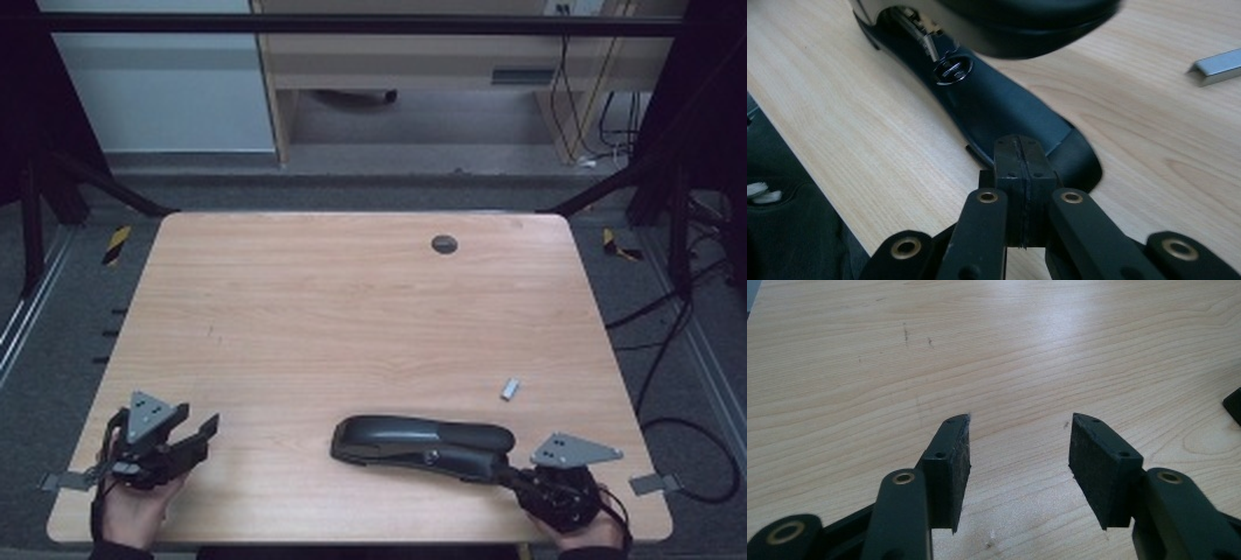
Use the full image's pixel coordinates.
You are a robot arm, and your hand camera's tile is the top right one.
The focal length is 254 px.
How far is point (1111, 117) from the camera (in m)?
0.149
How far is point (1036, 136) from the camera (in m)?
0.134
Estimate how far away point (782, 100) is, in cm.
19.8
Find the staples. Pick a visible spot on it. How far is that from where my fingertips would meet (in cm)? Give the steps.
Where the fingertips would meet: pixel (1013, 154), depth ~ 11.2 cm
Staples: pixel (1217, 65), depth ~ 14.6 cm
Forward = object depth - fingertip depth = 14.6 - 11.2 = 3.4 cm
Right of the fingertips ~ 12.1 cm
Down from the fingertips ~ -4.9 cm
Distance = sqrt(forward**2 + right**2 + down**2) = sqrt(3.4**2 + 12.1**2 + (-4.9)**2) = 13.5 cm
